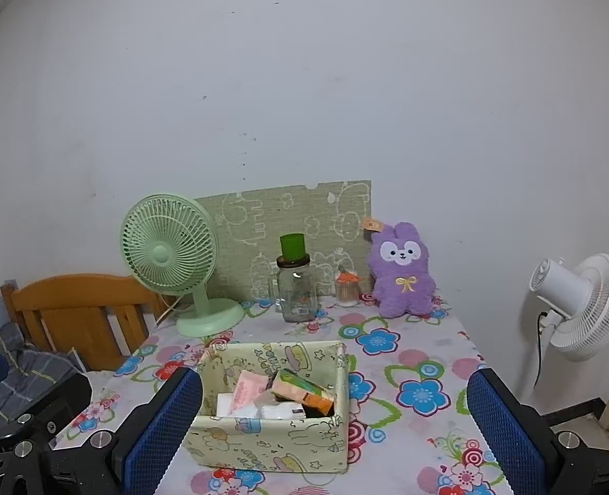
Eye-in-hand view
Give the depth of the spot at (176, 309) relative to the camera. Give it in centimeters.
~84.8 centimeters.
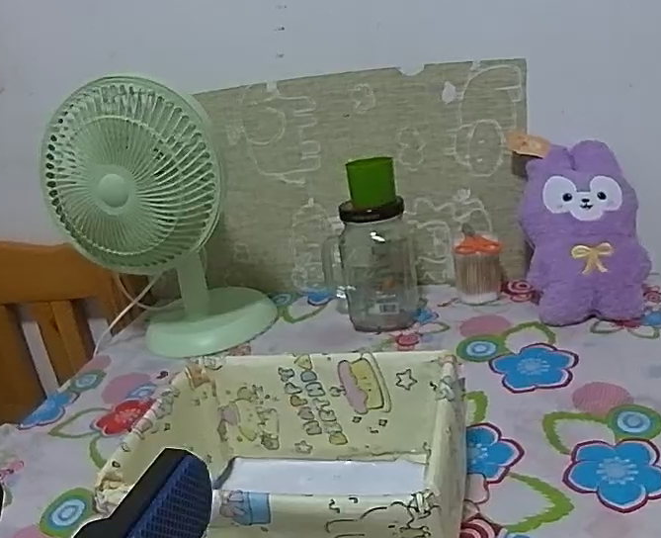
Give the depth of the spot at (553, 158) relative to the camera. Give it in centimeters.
~68.2 centimeters.
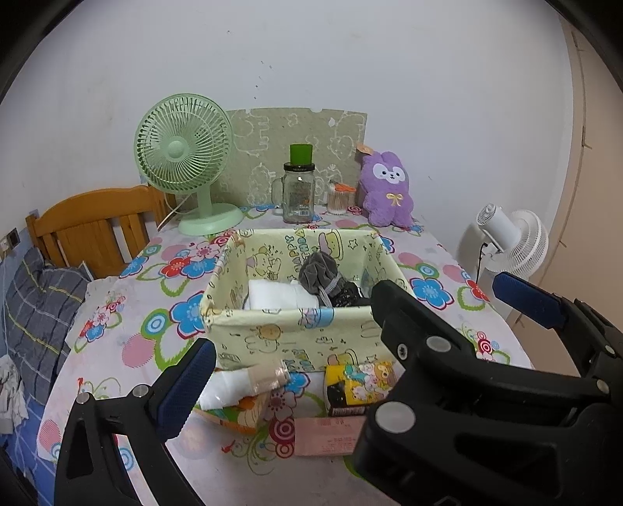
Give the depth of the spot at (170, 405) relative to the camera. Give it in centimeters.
~6.3 centimeters.
